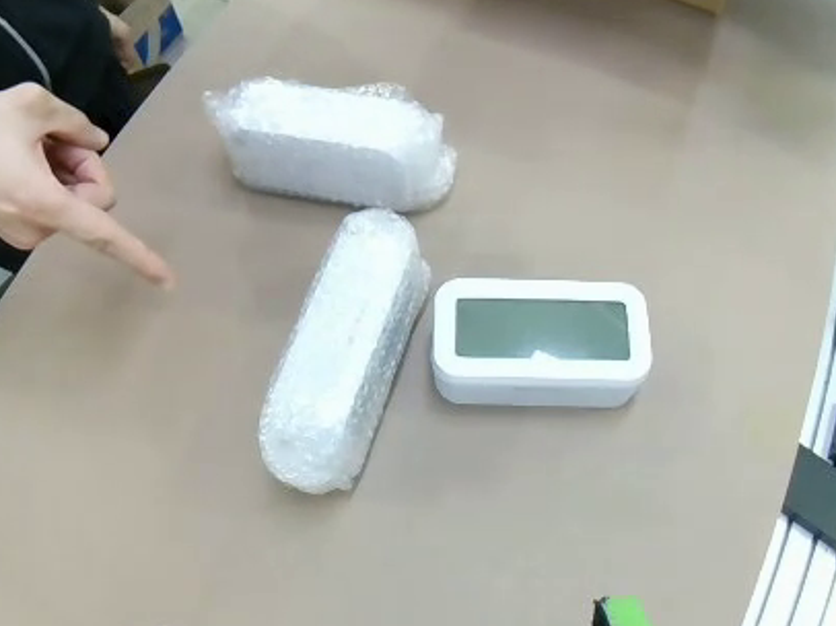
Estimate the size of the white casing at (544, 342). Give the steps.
Physical span ≈ 13.6 cm
Edges: (433, 340), (649, 345)
Apparent span = √((649 − 433)² + (345 − 340)²) = 216 px
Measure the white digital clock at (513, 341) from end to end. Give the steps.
Physical span ≈ 13.6 cm
Edges: (433, 340), (649, 345)
Apparent span = √((649 − 433)² + (345 − 340)²) = 216 px
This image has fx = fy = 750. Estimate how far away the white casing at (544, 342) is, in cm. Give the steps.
Depth = focal length × physical span ÷ apparent span = 750 × 13.6 ÷ 216 = 47.2 cm
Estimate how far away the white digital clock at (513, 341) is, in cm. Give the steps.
Depth = focal length × physical span ÷ apparent span = 750 × 13.6 ÷ 216 = 47.2 cm
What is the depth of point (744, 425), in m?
0.455
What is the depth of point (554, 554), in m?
0.446
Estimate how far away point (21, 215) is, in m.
0.390
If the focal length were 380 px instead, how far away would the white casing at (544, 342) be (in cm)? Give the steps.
Depth = focal length × physical span ÷ apparent span = 380 × 13.6 ÷ 216 = 23.9 cm
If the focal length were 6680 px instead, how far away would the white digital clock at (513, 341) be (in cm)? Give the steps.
Depth = focal length × physical span ÷ apparent span = 6680 × 13.6 ÷ 216 = 420.6 cm
